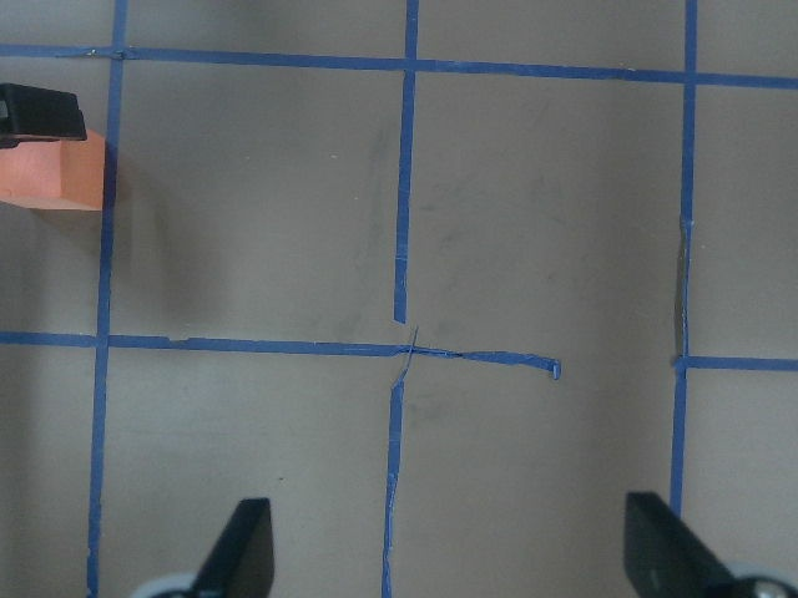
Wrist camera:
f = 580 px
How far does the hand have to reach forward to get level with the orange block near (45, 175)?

Roughly 26.9 cm.

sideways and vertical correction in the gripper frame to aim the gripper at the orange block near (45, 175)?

Shift 27.2 cm left and 12.2 cm up.

